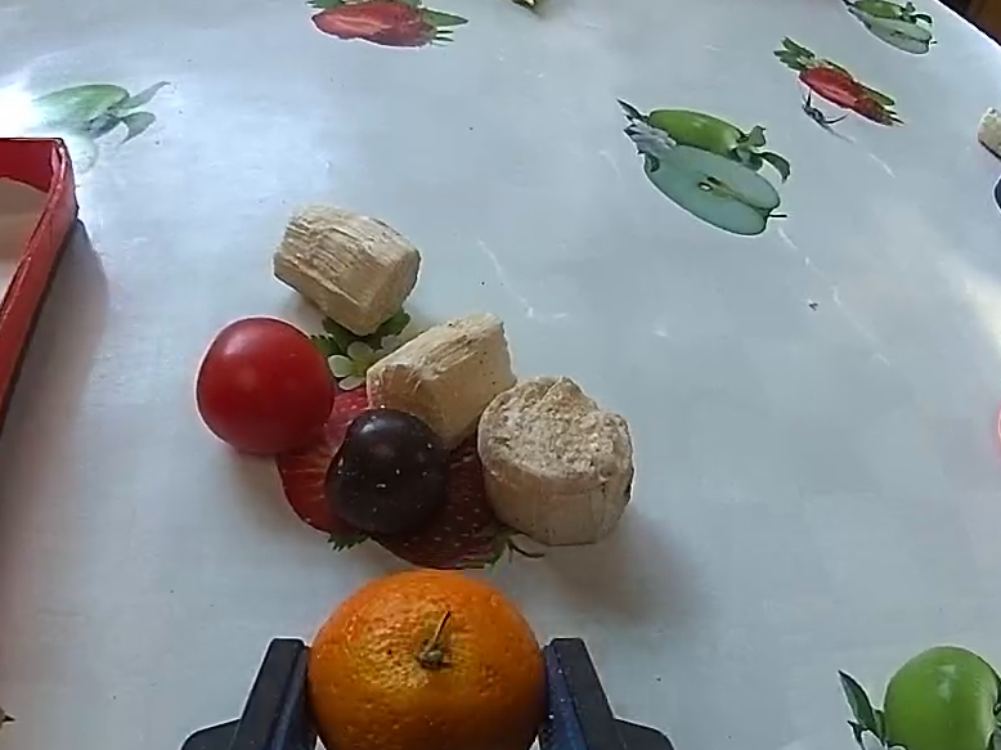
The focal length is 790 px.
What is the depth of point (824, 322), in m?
0.246
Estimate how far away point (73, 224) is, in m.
0.236
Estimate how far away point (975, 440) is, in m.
0.223
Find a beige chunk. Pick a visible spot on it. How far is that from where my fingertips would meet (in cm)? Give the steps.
Where the fingertips would meet: pixel (420, 663), depth ≈ 13.1 cm
Beige chunk: pixel (445, 371), depth ≈ 17.6 cm
Ahead = object depth - fingertip depth = 17.6 - 13.1 = 4.5 cm
Right of the fingertips ≈ 0.5 cm
Down from the fingertips ≈ -5.4 cm
Straight-line distance = √(ahead² + right² + down²) = √(4.5² + 0.5² + (-5.4)²) = 7.0 cm
